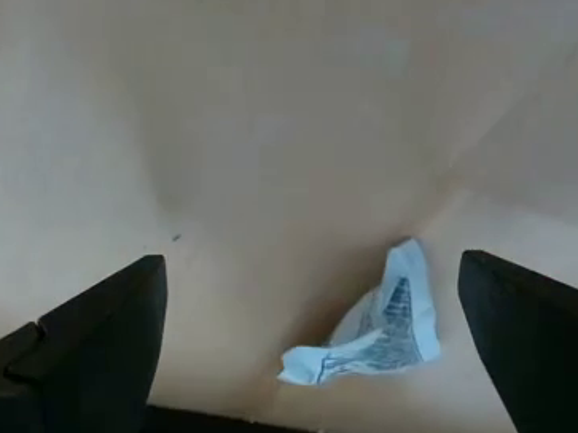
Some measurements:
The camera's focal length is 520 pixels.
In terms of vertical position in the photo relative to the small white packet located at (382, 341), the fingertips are further up.
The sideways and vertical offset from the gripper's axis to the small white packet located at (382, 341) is 2.0 centimeters right and 2.6 centimeters down.
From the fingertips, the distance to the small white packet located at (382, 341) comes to 3.5 centimeters.
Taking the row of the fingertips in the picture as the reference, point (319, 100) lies above it.
